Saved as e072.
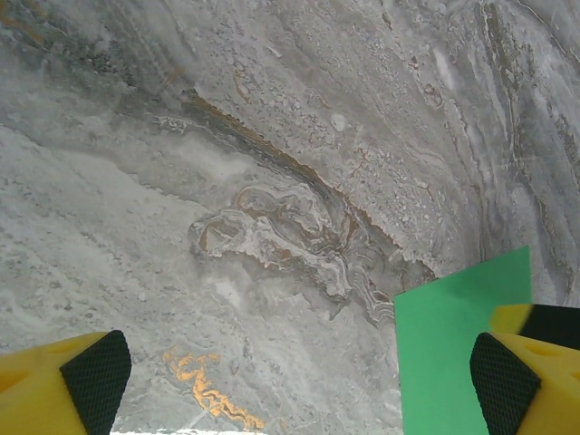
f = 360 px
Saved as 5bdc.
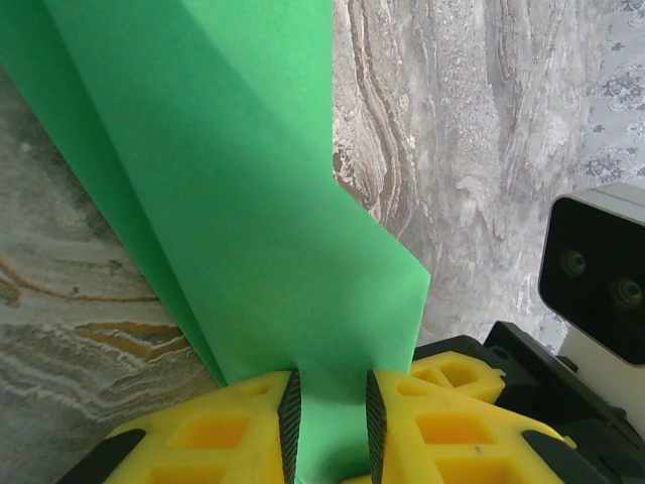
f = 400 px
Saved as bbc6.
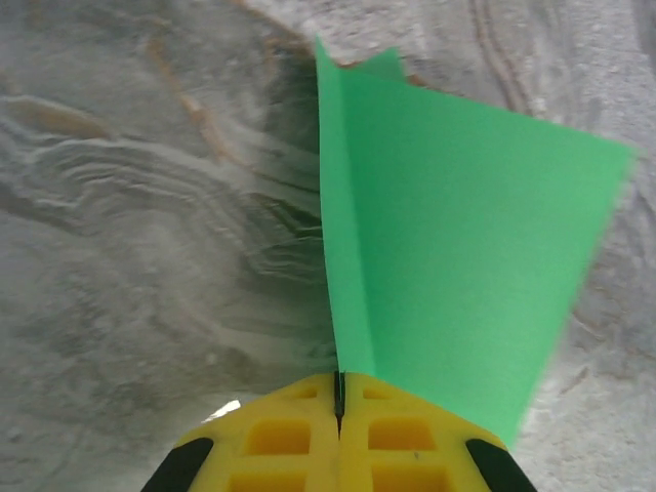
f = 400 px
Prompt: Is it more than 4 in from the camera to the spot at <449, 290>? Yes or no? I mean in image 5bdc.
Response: Yes

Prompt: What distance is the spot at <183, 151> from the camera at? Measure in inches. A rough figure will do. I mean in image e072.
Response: Its depth is about 6 in.

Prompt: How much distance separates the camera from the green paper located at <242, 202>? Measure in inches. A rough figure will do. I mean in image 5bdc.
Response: It's 3 in away.

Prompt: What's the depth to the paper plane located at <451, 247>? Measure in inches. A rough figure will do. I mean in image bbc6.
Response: Somewhere near 4 in.

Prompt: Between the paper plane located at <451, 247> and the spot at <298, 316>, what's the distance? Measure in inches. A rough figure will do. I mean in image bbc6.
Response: About 2 in apart.

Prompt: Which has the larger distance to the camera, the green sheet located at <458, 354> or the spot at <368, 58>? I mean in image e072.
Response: The green sheet located at <458, 354> is further.

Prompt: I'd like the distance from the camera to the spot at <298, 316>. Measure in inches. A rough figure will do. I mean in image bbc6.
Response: The spot at <298, 316> sits about 4 in away.

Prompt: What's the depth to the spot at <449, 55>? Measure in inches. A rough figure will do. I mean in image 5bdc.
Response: It's roughly 6 in from the lens.

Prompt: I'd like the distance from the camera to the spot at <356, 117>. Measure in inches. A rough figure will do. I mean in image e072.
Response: 9 in from the camera.

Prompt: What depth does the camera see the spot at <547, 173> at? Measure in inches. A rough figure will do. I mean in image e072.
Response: 14 in or so.

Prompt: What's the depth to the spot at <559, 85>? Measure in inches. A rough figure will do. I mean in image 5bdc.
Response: I'd estimate 13 in.

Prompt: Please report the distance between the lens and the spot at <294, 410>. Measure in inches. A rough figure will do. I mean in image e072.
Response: Maybe 8 in.

